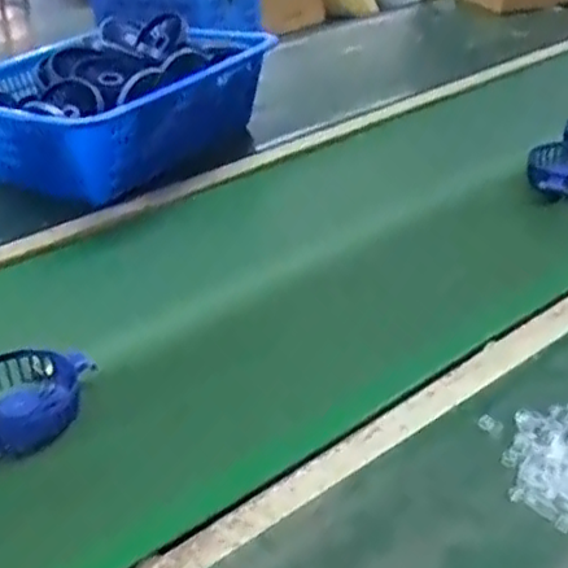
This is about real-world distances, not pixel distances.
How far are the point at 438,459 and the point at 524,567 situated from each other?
91 millimetres

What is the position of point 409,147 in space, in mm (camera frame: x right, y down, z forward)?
(252, -276, 1646)

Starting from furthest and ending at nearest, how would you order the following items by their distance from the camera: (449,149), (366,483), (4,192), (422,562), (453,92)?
(449,149) > (453,92) > (4,192) > (366,483) > (422,562)

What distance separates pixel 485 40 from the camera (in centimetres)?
131.1

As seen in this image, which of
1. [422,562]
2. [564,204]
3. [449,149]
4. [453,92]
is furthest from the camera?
[449,149]

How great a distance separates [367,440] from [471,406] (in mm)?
79

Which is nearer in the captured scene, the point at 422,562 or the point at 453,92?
the point at 422,562

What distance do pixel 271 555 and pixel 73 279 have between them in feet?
2.47

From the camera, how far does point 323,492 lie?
0.51 metres

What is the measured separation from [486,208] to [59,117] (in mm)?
450

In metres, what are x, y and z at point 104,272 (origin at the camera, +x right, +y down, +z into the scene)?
(-0.257, -0.016, 1.153)

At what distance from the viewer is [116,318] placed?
1.17 m

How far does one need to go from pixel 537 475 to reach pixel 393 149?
121.8cm

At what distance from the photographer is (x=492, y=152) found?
5.278 ft

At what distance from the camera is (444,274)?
0.92m

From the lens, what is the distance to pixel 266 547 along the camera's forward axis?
1.526ft

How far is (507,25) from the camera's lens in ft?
4.40

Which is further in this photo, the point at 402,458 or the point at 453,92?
the point at 453,92

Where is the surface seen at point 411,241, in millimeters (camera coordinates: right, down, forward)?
(144, -48, 920)

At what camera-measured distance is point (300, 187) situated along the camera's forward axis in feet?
5.81

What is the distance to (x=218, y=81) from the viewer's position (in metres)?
0.93

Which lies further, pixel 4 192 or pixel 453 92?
pixel 453 92

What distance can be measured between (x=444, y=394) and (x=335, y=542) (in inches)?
6.26
